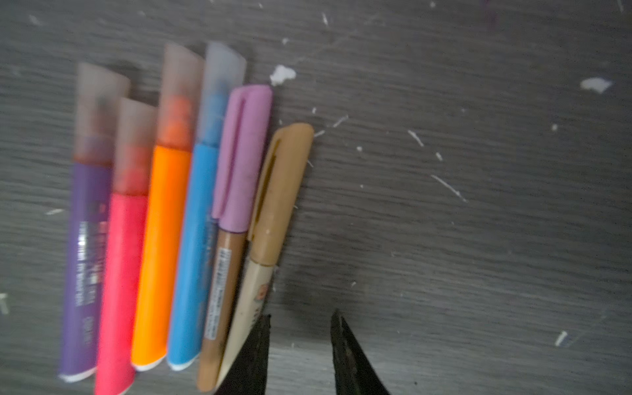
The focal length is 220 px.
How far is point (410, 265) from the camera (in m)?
0.108
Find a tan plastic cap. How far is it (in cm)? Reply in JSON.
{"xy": [290, 144], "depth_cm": 8.9}
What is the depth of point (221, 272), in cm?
9.7
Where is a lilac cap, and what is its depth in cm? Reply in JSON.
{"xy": [247, 119], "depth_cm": 8.7}
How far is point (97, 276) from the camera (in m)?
0.098
